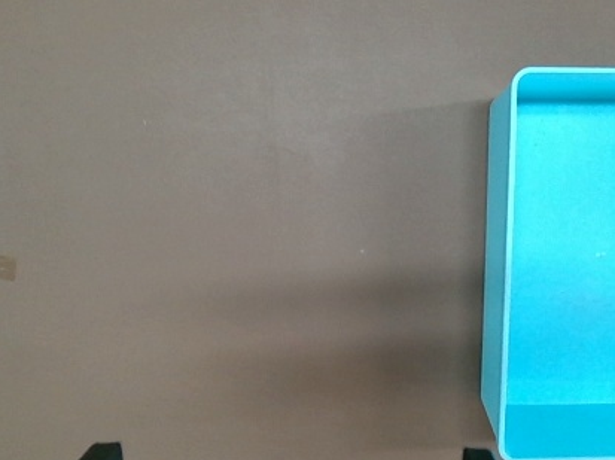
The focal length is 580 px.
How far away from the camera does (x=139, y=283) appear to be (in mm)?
568

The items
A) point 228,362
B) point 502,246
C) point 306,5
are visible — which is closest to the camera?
point 502,246

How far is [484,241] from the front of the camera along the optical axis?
21.44 inches

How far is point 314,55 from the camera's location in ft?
1.765

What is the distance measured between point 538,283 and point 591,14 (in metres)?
0.254

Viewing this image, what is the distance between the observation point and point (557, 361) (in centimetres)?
55.2

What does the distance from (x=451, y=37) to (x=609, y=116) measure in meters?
0.165

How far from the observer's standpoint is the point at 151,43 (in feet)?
1.788

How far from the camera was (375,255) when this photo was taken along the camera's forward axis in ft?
1.812

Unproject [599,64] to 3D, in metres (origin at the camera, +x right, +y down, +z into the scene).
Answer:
(0.270, -0.153, 0.524)

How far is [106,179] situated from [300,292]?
0.701 ft

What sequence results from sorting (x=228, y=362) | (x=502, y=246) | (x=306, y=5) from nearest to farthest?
(x=502, y=246) → (x=306, y=5) → (x=228, y=362)

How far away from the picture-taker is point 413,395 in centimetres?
56.3

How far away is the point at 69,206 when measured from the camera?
0.564 metres

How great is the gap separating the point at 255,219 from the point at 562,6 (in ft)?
1.131

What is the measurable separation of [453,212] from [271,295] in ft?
0.630

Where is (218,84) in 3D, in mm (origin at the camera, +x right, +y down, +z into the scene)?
(-82, -135, 545)

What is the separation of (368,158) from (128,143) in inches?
8.92

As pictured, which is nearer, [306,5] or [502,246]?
[502,246]

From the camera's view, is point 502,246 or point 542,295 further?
point 542,295

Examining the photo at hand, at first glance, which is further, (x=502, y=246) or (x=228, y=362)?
(x=228, y=362)

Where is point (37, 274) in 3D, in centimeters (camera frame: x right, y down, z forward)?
(-26.3, 4.4, 57.2)

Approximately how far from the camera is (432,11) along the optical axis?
1.732ft
